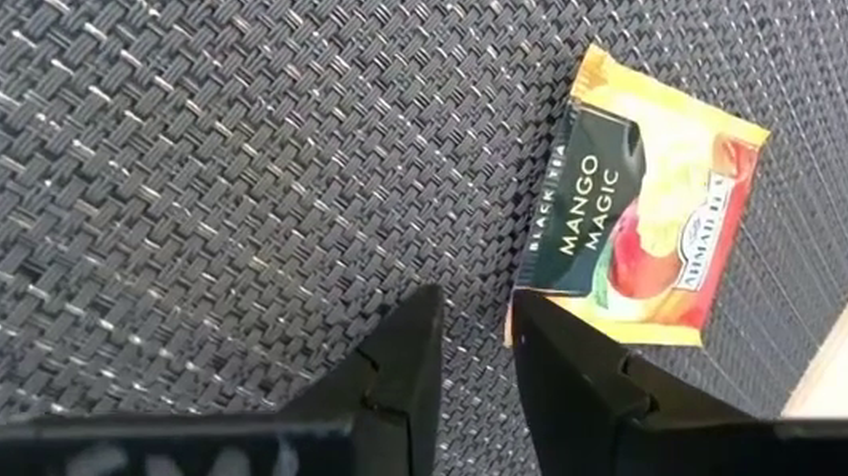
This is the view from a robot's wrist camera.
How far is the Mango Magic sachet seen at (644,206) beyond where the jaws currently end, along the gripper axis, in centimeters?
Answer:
2.8 centimeters from the fingertips.
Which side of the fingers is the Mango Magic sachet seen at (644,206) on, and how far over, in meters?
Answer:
0.044 meters to the right to line up with the Mango Magic sachet seen at (644,206).
